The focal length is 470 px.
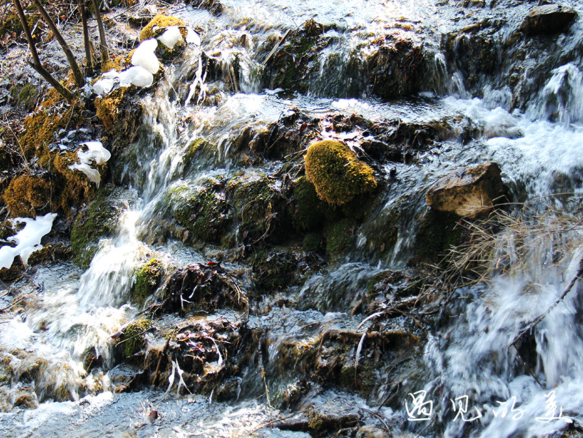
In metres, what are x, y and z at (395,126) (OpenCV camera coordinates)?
(1.22, -1.09, 5.47)

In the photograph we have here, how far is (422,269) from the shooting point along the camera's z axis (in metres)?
4.24

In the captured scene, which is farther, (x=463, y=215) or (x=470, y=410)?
(x=463, y=215)

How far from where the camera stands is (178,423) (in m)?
3.81

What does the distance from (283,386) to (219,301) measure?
46.0 inches

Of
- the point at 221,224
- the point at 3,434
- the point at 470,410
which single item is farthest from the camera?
the point at 221,224

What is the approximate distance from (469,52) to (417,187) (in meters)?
3.03

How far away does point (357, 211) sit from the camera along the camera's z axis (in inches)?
192

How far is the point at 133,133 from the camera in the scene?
22.8 ft

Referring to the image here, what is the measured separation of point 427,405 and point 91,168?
548 cm

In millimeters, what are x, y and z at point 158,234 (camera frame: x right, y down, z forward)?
(-1599, 185, 5667)

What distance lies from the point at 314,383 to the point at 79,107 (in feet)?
18.7

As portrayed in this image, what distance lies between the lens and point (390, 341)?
383 centimetres

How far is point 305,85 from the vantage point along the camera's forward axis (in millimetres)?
7118

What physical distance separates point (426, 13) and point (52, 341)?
6999 mm

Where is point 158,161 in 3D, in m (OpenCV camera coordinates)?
(-1.86, -0.80, 6.61)

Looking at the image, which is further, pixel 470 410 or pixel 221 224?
pixel 221 224

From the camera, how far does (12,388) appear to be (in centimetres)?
447

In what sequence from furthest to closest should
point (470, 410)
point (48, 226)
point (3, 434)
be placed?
point (48, 226), point (3, 434), point (470, 410)

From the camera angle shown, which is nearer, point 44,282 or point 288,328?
point 288,328

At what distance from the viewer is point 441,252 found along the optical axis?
421cm

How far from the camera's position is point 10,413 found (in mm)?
4218

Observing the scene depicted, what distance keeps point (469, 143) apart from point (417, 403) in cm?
309
